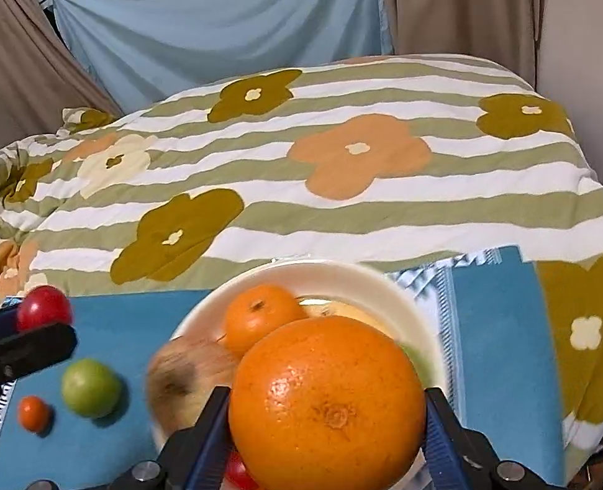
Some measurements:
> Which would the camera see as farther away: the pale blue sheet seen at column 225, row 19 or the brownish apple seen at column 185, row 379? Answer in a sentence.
From the camera's viewpoint, the farther of the pale blue sheet seen at column 225, row 19 and the brownish apple seen at column 185, row 379 is the pale blue sheet.
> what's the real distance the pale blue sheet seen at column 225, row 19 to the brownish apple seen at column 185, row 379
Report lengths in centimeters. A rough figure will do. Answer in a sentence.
In the real scene, the pale blue sheet seen at column 225, row 19 and the brownish apple seen at column 185, row 379 are separated by 145 cm, point to point.
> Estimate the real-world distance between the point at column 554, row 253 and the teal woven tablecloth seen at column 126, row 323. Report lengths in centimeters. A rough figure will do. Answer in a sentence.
The vector from the point at column 554, row 253 to the teal woven tablecloth seen at column 126, row 323 has a length of 57 cm.
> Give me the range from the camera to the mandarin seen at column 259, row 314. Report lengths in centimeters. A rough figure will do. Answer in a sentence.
Measured from the camera, the mandarin seen at column 259, row 314 is 25 cm away.
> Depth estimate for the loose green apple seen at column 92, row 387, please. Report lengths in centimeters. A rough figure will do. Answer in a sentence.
Measured from the camera, the loose green apple seen at column 92, row 387 is 26 cm away.
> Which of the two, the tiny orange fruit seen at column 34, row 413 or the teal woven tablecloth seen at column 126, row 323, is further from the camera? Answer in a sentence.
Comparing the tiny orange fruit seen at column 34, row 413 with the teal woven tablecloth seen at column 126, row 323, the object at greater depth is the teal woven tablecloth.
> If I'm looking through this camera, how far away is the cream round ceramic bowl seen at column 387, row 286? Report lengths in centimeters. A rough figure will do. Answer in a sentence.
The range from the camera to the cream round ceramic bowl seen at column 387, row 286 is 26 cm.
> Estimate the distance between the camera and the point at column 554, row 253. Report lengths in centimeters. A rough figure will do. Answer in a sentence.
The estimated depth of the point at column 554, row 253 from the camera is 48 cm.
